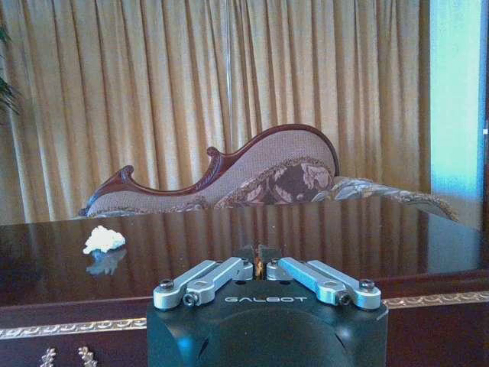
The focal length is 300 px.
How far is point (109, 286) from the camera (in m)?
0.379
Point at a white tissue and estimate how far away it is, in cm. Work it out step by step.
Pixel: (104, 240)
Edges: (102, 225), (104, 251)
Size in the image = √((104 - 102)² + (251 - 225)²) = 26 px
Physical size ≈ 4.4 cm
Depth = focal length × physical size / size in the image = 300 × 4.4 / 26 = 50.8 cm
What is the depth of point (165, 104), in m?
2.384
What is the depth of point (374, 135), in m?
2.473
